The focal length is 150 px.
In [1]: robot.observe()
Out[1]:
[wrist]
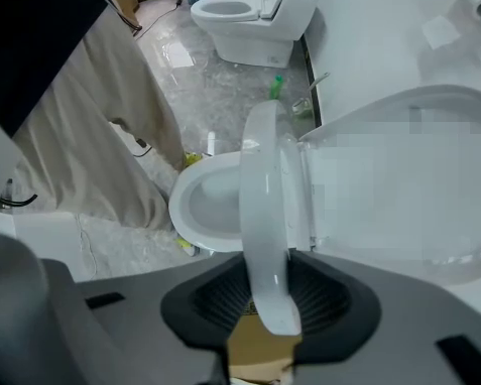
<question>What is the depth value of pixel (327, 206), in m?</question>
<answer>0.419 meters</answer>
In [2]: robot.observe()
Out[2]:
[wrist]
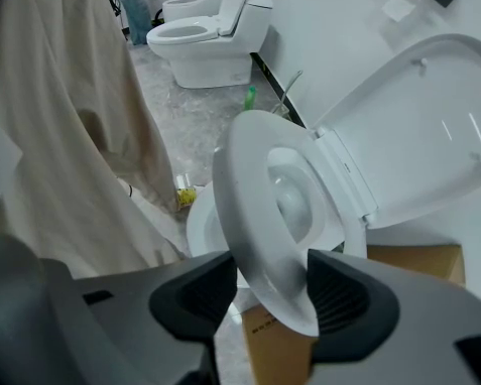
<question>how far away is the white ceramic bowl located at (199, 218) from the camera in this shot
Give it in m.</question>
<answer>0.403 meters</answer>
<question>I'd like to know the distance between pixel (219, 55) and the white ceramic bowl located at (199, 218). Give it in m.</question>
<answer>0.982 meters</answer>
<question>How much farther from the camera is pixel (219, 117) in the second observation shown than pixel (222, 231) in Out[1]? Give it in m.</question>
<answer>0.363 meters</answer>
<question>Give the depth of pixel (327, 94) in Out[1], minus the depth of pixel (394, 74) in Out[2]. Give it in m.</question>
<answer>0.526 meters</answer>
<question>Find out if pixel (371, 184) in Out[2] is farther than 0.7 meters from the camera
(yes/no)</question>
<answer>no</answer>
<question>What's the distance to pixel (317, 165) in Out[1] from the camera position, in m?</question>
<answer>0.436 meters</answer>
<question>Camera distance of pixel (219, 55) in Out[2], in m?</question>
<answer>0.745 meters</answer>
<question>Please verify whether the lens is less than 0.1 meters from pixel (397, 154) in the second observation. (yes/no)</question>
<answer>no</answer>
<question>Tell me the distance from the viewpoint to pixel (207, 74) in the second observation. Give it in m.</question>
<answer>0.894 meters</answer>
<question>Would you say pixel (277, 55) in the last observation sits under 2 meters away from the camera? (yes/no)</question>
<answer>yes</answer>
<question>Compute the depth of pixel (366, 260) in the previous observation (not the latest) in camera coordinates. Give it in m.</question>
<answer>0.278 meters</answer>
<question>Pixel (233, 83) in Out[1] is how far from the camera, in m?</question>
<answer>0.938 meters</answer>
